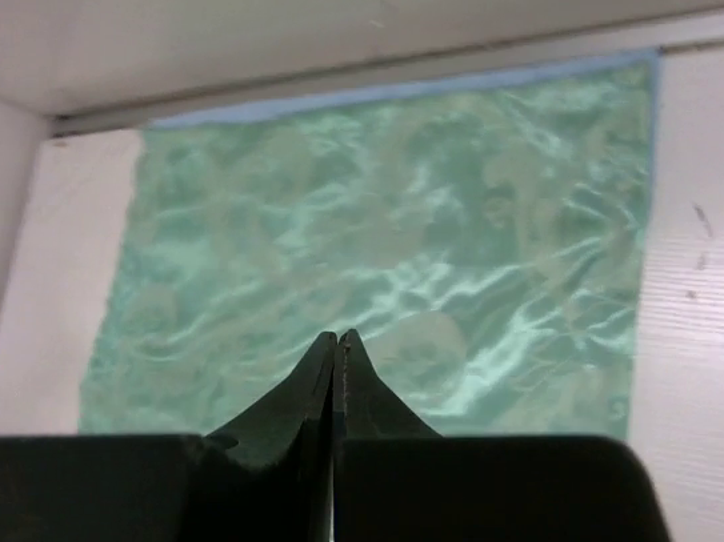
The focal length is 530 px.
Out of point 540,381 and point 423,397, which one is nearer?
point 540,381

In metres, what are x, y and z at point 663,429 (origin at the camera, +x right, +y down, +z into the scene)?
(0.186, 0.098, 0.323)

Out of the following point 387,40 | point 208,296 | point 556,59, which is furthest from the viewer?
point 208,296

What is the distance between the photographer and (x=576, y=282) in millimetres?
357

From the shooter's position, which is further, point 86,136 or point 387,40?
point 86,136

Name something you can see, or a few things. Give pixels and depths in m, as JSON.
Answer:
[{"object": "placemat", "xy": [383, 282], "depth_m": 0.433}]

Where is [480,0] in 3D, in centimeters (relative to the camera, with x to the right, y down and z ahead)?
(9.1, -20.7, 40.2)

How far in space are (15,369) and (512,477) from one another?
0.823m

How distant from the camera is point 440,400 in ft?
1.291

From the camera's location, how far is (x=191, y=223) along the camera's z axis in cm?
56.5

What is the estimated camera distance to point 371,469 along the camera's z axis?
3.2cm

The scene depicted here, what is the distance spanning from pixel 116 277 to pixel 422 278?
15.35 inches

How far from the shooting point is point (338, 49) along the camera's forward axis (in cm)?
49.6

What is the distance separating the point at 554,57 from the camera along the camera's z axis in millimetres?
400

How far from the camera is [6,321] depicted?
730 millimetres

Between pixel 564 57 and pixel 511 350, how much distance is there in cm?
22.4

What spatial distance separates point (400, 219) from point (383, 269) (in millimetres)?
44

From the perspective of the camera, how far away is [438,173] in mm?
426
